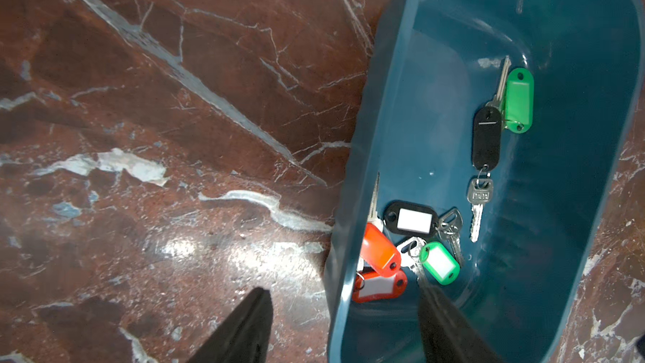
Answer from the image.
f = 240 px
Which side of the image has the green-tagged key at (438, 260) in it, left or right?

right

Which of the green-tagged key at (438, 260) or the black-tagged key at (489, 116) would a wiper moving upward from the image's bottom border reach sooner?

the green-tagged key

